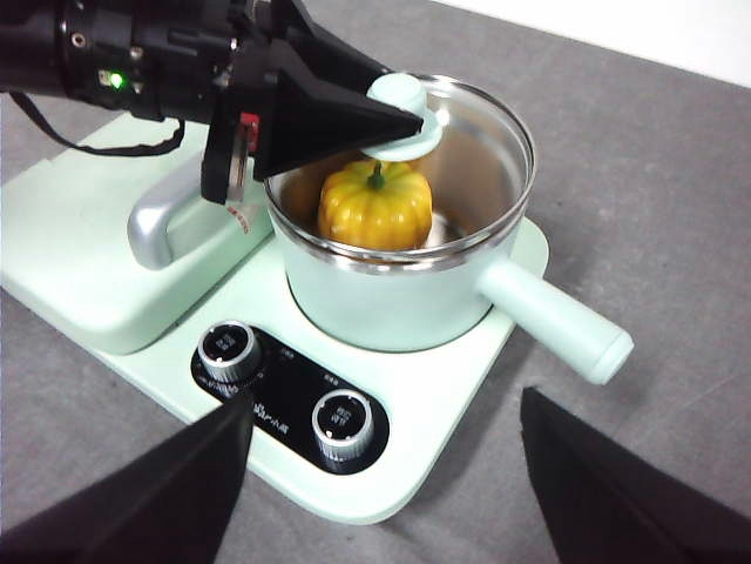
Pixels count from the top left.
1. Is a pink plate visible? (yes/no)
No
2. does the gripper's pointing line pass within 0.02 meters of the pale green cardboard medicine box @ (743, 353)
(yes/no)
Pale green cardboard medicine box not visible
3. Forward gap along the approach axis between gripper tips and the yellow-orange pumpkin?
0.234 meters
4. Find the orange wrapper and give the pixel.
Not visible
